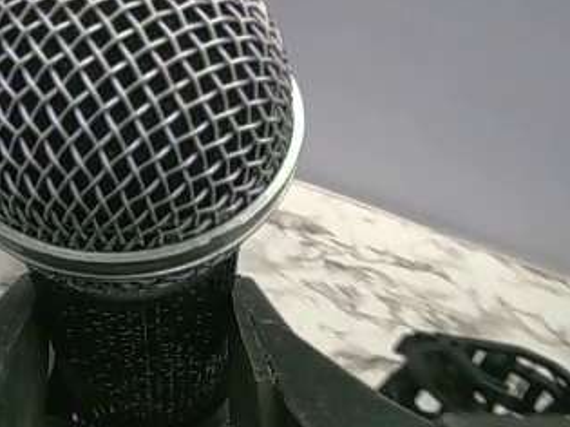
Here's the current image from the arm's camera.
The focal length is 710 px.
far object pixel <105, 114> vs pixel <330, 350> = pixel <330, 350>
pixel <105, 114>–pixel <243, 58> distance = 2.0 cm
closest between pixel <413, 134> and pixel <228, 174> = pixel <228, 174>
